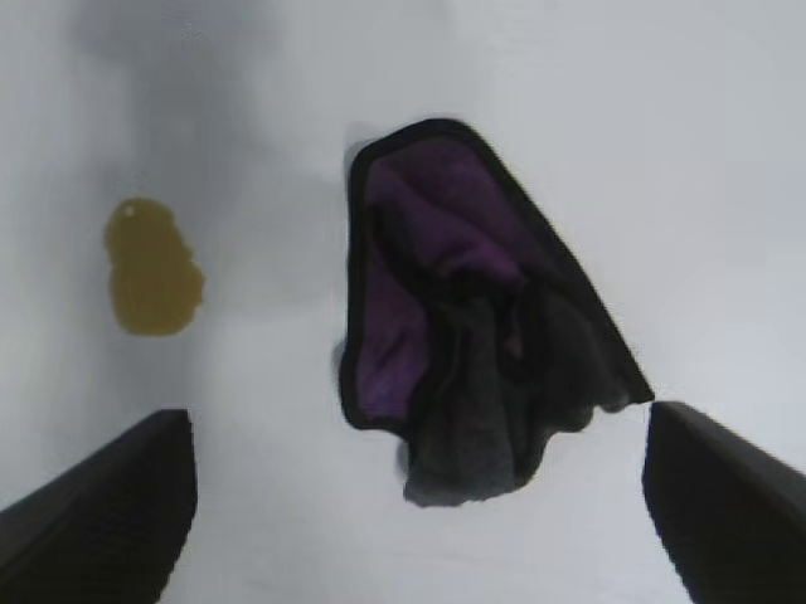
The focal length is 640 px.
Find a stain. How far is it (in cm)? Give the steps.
Position in the image: (155, 282)
Endpoints: (150, 198), (161, 335)
Span in pixels = √((161 − 150)² + (335 − 198)²) = 137 px
Physical span ≈ 6.0 cm
Distance = focal length × physical span / span in pixels = 640 × 6.0 / 137 = 28.0 cm
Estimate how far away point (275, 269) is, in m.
0.28
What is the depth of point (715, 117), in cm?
26.5
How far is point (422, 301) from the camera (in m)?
0.27
